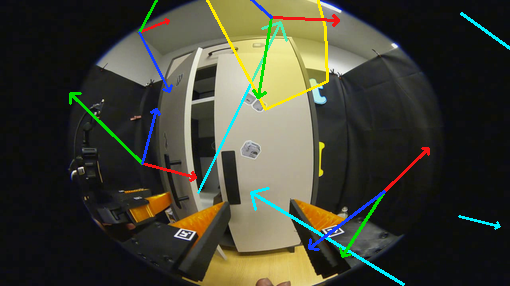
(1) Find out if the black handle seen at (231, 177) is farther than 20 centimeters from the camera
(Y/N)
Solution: Y
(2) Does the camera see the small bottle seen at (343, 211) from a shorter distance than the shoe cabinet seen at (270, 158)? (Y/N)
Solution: N
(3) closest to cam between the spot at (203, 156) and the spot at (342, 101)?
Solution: the spot at (203, 156)
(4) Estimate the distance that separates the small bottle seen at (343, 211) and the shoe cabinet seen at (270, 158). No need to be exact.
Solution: 58 centimeters
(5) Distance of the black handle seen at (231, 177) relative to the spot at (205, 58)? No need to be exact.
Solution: 50 centimeters
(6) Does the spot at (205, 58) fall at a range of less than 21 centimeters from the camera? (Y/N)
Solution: N
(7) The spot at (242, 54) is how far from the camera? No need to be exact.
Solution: 32 centimeters
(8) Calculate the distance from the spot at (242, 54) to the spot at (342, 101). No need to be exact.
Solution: 109 centimeters
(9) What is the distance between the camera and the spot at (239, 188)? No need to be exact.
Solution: 32 centimeters
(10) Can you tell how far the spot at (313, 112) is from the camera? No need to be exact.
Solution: 32 centimeters
